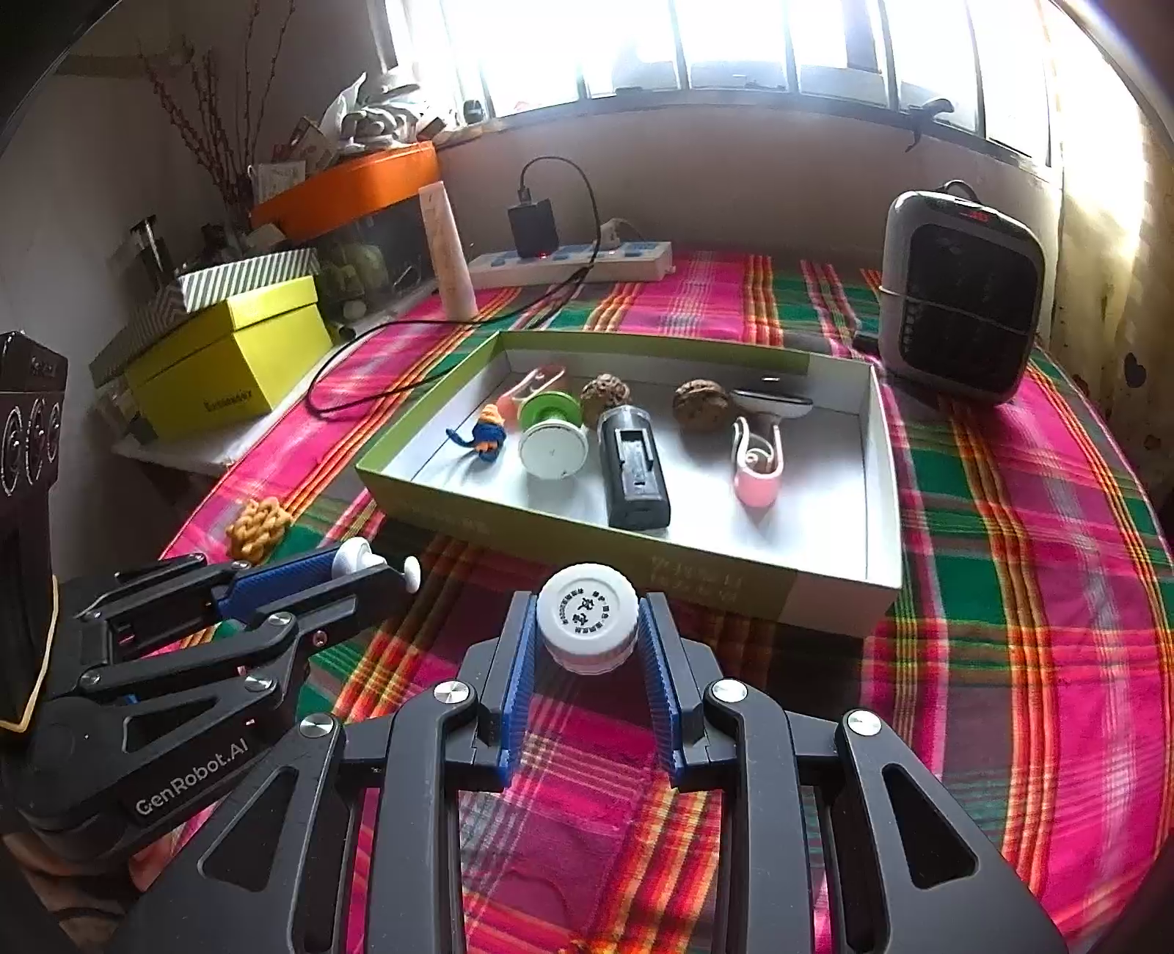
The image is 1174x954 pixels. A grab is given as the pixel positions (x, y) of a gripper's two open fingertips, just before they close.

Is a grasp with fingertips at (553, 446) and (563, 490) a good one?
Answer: Yes

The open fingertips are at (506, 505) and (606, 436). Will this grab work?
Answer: No

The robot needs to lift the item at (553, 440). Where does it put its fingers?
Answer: [[486, 481], [631, 454]]

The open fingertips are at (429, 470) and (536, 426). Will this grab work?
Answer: No

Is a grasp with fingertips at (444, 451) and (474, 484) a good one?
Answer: No

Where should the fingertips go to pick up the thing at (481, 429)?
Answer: [[466, 465], [508, 425]]

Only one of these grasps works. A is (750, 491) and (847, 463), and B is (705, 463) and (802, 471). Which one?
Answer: B

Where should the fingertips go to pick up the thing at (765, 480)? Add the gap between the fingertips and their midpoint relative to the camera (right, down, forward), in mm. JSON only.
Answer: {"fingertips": [[709, 465], [798, 472]], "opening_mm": 45, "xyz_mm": [83, -11, 207]}

